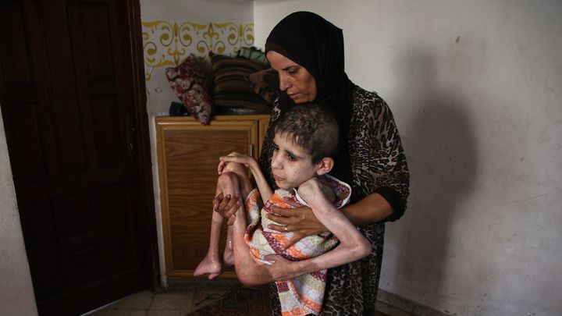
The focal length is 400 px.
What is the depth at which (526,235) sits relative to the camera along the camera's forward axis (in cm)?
201

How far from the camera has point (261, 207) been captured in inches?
50.0

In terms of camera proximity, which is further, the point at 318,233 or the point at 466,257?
the point at 466,257

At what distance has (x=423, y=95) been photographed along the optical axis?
2188 mm

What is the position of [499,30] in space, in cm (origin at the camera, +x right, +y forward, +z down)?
(102, 189, -60)

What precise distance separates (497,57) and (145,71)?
1.89 metres

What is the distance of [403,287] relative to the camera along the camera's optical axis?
2539 millimetres

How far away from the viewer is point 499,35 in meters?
1.89

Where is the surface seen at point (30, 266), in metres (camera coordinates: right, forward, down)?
(-1.37, 2.20, 0.59)

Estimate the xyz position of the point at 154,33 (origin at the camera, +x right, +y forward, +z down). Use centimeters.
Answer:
(-74, 236, -73)

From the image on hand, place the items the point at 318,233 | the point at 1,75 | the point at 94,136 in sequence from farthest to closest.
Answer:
1. the point at 94,136
2. the point at 1,75
3. the point at 318,233

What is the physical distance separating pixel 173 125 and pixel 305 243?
60.6 inches

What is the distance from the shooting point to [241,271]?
3.84ft

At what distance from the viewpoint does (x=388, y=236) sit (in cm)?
253

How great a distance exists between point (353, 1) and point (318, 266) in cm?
178

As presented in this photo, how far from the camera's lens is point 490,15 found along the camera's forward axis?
1901mm

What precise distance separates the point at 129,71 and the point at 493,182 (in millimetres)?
2114

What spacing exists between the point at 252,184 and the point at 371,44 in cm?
139

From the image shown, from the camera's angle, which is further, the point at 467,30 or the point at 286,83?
the point at 467,30

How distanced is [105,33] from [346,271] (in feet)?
6.19

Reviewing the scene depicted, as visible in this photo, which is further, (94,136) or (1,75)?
(94,136)

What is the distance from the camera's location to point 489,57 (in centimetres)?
194

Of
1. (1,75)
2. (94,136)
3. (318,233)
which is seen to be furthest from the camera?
(94,136)
